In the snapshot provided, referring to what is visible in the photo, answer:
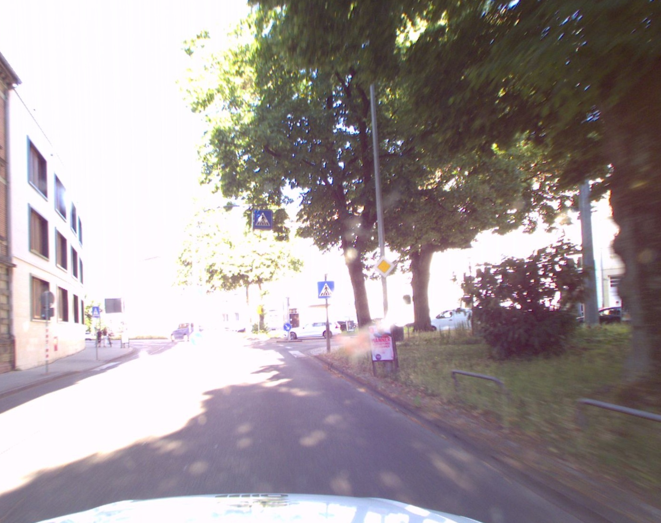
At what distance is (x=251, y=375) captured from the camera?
12.7 meters

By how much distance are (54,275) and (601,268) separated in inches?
1744

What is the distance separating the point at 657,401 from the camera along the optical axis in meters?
5.70

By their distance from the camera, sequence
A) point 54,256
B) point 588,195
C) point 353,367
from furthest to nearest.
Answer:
point 54,256, point 353,367, point 588,195

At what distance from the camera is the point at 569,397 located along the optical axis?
669 cm

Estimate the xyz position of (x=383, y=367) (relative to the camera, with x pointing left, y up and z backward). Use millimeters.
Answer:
(-1280, -2776, -12312)

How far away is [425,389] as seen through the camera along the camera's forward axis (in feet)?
28.7

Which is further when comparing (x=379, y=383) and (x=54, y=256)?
(x=54, y=256)

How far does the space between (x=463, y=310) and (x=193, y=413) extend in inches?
282

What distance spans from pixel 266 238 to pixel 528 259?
35320mm

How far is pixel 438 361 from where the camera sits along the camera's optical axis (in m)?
11.9

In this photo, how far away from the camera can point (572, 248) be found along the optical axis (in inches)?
448

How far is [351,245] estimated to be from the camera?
53.6 feet

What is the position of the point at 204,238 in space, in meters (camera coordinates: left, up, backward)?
(13.96, 2.40, -48.72)

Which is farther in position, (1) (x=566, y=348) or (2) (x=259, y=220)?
(2) (x=259, y=220)

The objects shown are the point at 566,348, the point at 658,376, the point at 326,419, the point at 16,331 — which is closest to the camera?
the point at 658,376

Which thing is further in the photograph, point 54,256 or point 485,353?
point 54,256

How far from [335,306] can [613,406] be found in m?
55.4

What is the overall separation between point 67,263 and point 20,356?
1055 cm

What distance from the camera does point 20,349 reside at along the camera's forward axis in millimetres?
16110

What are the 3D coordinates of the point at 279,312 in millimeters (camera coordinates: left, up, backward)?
(7658, -7294, -65378)

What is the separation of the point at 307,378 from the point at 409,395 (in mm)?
4277

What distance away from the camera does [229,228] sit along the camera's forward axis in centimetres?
4703
